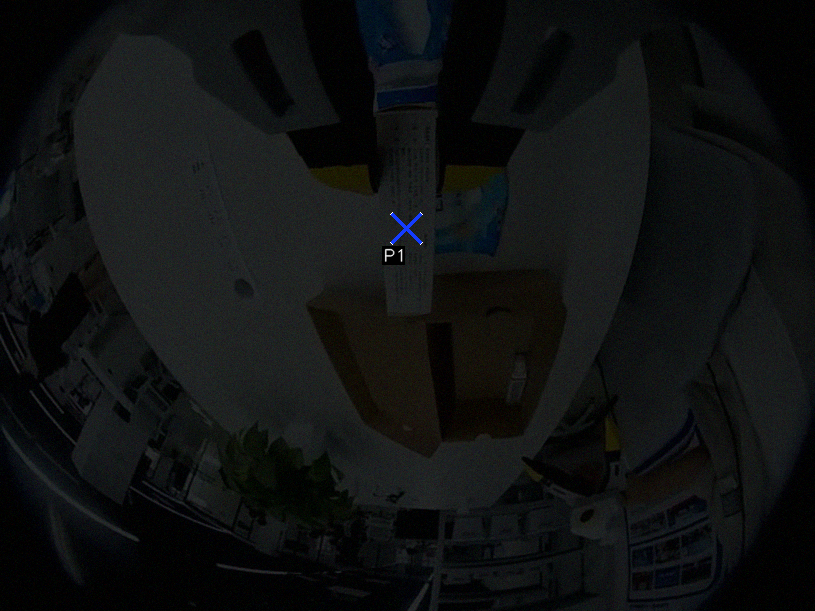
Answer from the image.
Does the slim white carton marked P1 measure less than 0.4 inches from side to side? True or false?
false

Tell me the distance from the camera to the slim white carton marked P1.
approx. 5.1 inches

